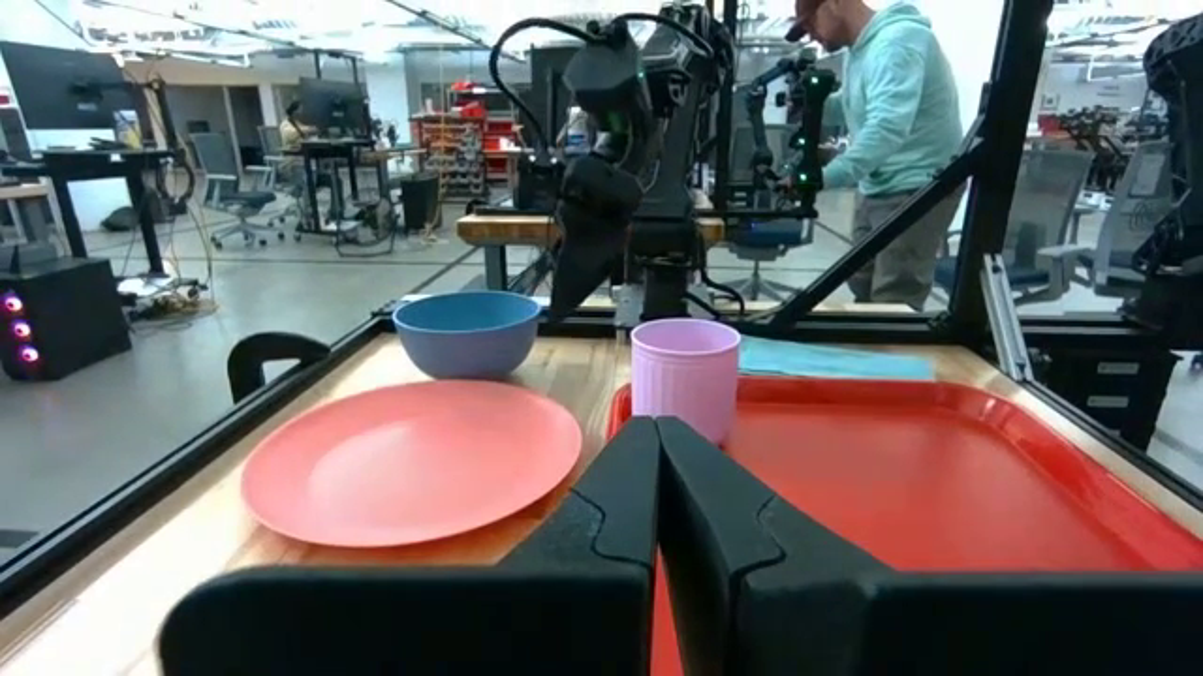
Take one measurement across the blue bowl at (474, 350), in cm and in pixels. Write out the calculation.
True size ~ 13.1 cm
Edge pixels: (399, 335), (534, 335)
Apparent size = 534 - 399 = 135 px
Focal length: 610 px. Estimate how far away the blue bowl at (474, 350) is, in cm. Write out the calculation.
Distance from the camera = focal length * true size / apparent size = 610 * 13.1 / 135 = 59.2 cm
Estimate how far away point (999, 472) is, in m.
0.47
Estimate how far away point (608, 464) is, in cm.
8.4
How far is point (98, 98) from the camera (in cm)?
312.6
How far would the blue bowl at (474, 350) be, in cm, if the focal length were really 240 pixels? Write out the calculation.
Distance from the camera = focal length * true size / apparent size = 240 * 13.1 / 135 = 23.3 cm
